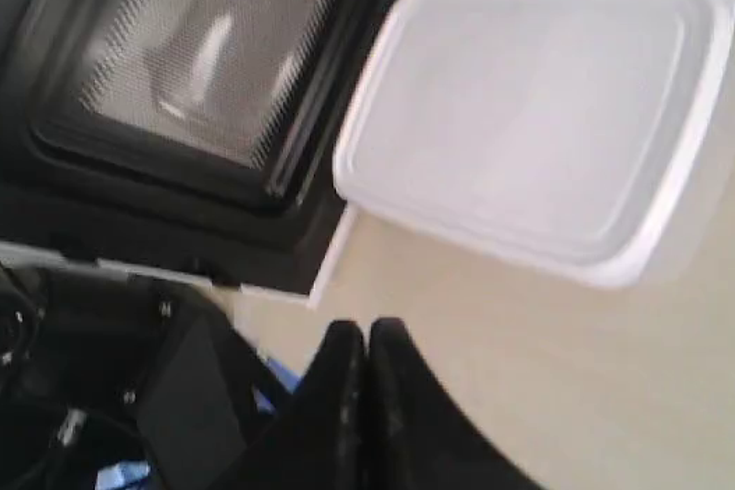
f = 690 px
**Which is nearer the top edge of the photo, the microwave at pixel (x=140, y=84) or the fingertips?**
The microwave at pixel (x=140, y=84)

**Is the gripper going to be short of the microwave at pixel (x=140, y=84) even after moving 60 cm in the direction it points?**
No

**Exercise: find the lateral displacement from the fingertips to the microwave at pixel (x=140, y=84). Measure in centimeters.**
11.5 cm left

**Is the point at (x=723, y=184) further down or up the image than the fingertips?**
Up

